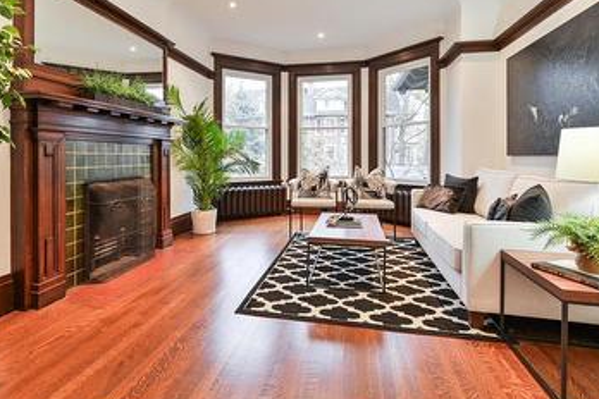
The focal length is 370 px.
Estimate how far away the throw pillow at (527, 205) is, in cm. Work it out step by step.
Opposite edges: (507, 213), (553, 213)
True size ≈ 31.6 cm
Size in pixels = 553 − 507 = 46 px
Distance from the camera = focal length × true size / size in pixels = 370 × 31.6 / 46 = 254.2 cm
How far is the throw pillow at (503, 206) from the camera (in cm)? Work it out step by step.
Opposite edges: (487, 219), (517, 195)
True size ≈ 30.7 cm
Size in pixels = √((517 − 487)² + (219 − 195)²) = 38 px
Distance from the camera = focal length × true size / size in pixels = 370 × 30.7 / 38 = 298.9 cm
